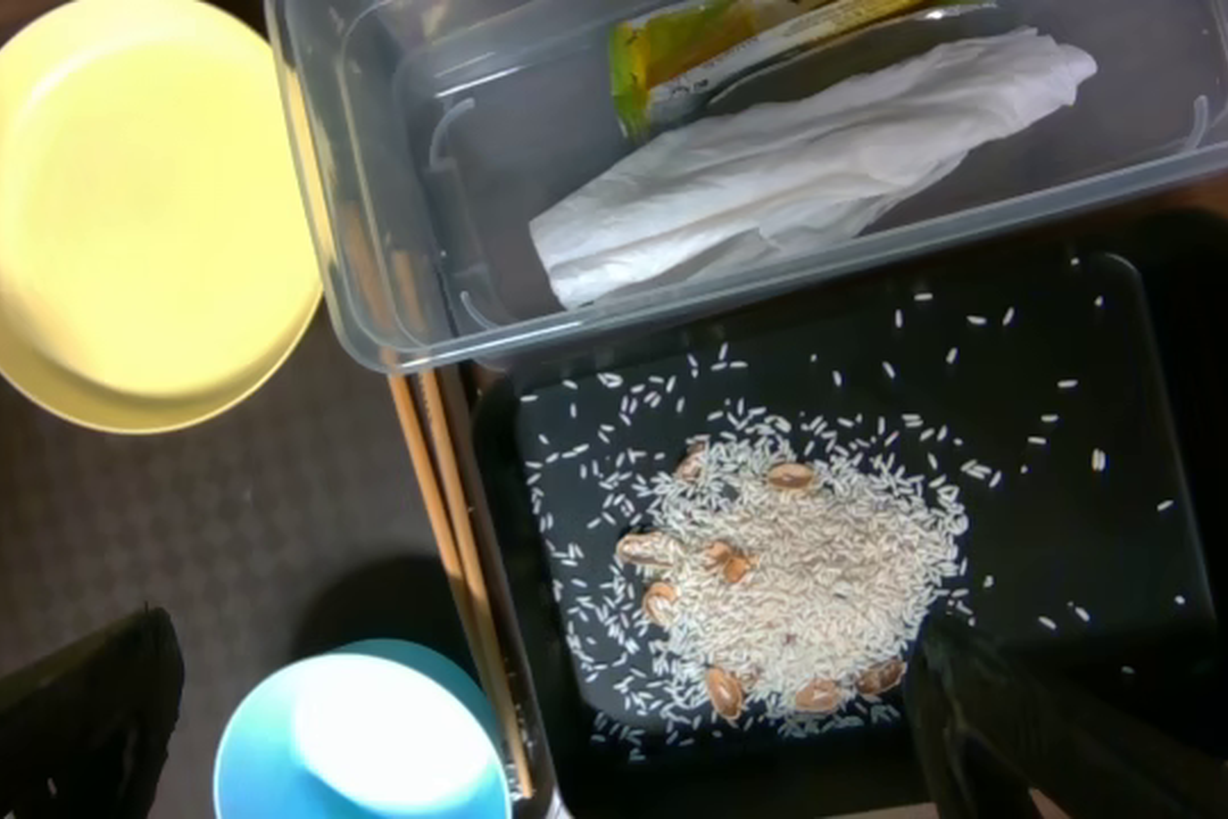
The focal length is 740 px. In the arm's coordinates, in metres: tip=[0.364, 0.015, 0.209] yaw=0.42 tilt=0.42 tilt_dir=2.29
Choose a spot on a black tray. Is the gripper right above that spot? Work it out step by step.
Black tray: pixel (1074, 538)
Going straight down, the gripper lands at: (604, 476)
Error right in the image ≈ 0.182 m
Error up in the image ≈ -0.019 m
Image right, in the arm's axes = (cos(yaw), sin(yaw)) = (cos(0.42), sin(0.42)) = (0.913, 0.408)
Image up, in the arm's axes = (-sin(yaw), cos(yaw)) = (-0.408, 0.913)
Move = error right × image right + error up × image up = 0.182 × (0.913, 0.408) + (-0.019) × (-0.408, 0.913) = (0.174, 0.057) m
Target = tip + move = (0.364, 0.015) + (0.174, 0.057) = (0.538, 0.072) m
Distance to move = √(0.174² + 0.057²) = 0.183 m
Lined up (within 0.02 m)? 0.183 ≥ 0.02, so no
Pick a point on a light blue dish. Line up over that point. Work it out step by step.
Light blue dish: pixel (362, 735)
Going straight down, the gripper lands at: (604, 476)
Error right in the image ≈ -0.107 m
Error up in the image ≈ -0.120 m
Image right, in the arm's axes = (cos(yaw), sin(yaw)) = (cos(0.42), sin(0.42)) = (0.913, 0.408)
Image up, in the arm's axes = (-sin(yaw), cos(yaw)) = (-0.408, 0.913)
Move = error right × image right + error up × image up = -0.107 × (0.913, 0.408) + (-0.120) × (-0.408, 0.913) = (-0.049, -0.153) m
Target = tip + move = (0.364, 0.015) + (-0.049, -0.153) = (0.315, -0.138) m
Distance to move = √((-0.049)² + (-0.153)²) = 0.161 m
Lined up to begin with (within 0.02 m)? 0.161 ≥ 0.02, so no
